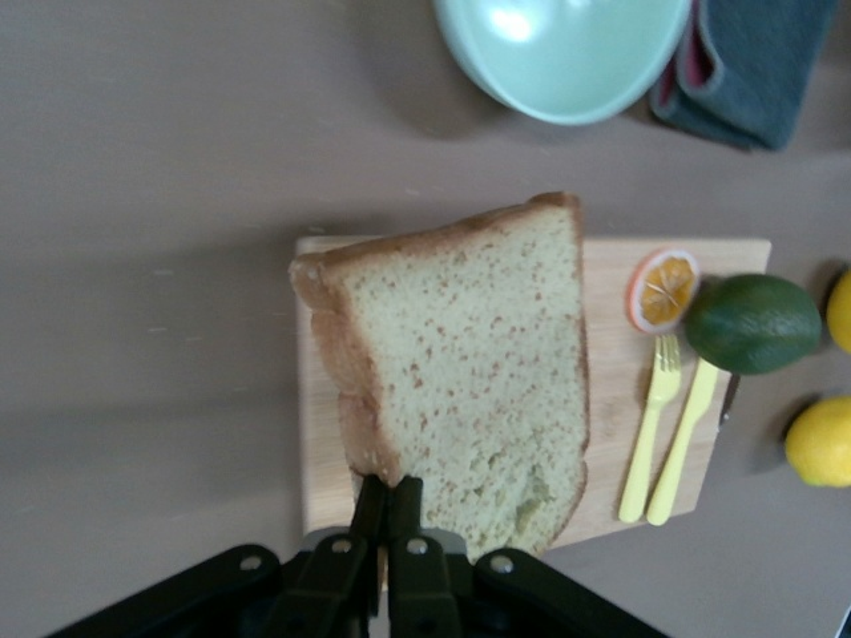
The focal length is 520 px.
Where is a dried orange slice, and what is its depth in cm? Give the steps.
Location: (662, 285)
Opposite edges: (638, 329), (683, 250)
Size in the image = √((683 − 638)² + (329 − 250)²) = 91 px
Actual size ≈ 5.8 cm
Distance = focal length × actual size / size in the image = 520 × 5.8 / 91 = 33.1 cm
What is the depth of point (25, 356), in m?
0.24
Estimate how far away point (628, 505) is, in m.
0.40
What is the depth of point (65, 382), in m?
0.25
